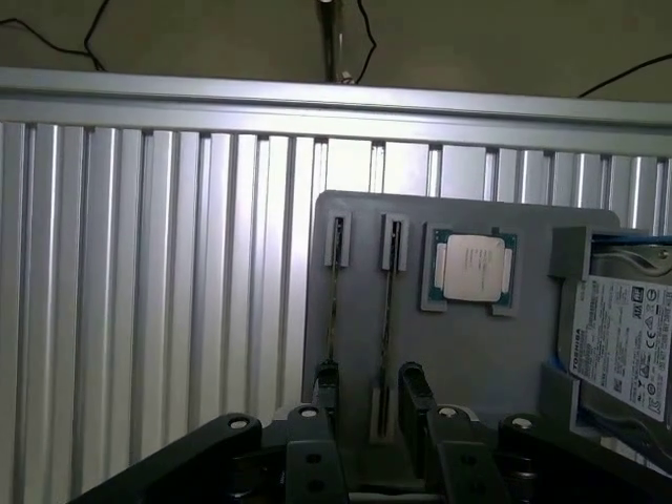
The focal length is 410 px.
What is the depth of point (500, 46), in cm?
112.4
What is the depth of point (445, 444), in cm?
8.8
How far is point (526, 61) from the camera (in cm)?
112.5
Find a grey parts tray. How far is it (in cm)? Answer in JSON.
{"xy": [481, 357], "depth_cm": 27.7}
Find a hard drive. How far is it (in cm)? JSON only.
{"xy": [614, 314], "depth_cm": 21.6}
